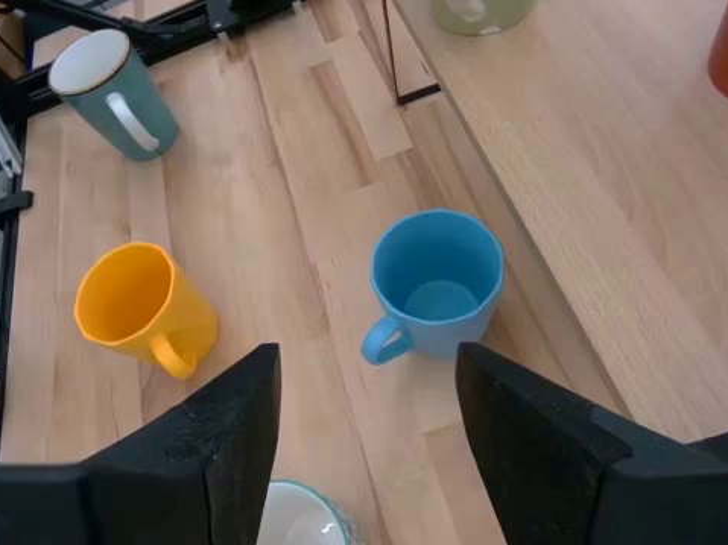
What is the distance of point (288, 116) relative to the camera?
56.7cm

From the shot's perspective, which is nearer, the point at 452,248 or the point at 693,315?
the point at 693,315

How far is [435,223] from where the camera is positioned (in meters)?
0.361

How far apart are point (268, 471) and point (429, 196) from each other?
1.354ft

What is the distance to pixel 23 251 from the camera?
0.549m

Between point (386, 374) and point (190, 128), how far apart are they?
1.290 ft

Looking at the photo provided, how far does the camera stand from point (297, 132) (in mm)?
553

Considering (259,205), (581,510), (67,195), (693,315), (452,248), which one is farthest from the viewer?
(67,195)

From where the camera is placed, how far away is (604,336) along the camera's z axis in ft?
0.803

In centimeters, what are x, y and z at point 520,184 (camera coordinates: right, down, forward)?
(9.0, -5.1, 29.3)

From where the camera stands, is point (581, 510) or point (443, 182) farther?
point (443, 182)

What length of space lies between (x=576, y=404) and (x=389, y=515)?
0.322 m

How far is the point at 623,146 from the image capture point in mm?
291

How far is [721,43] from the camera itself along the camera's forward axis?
11.40 inches

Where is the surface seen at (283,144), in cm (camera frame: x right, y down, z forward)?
(-9.1, -14.3, 54.9)

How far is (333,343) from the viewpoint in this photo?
1.401ft

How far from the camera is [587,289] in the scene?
25.7 centimetres

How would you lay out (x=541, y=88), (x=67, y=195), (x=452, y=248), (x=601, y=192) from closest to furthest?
(x=601, y=192) → (x=541, y=88) → (x=452, y=248) → (x=67, y=195)

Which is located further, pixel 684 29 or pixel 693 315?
pixel 684 29

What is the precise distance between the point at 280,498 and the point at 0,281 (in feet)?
1.496

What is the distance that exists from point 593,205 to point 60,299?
509mm

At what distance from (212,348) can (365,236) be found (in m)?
0.178

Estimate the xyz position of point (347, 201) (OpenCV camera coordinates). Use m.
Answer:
(-0.018, -0.071, 0.496)
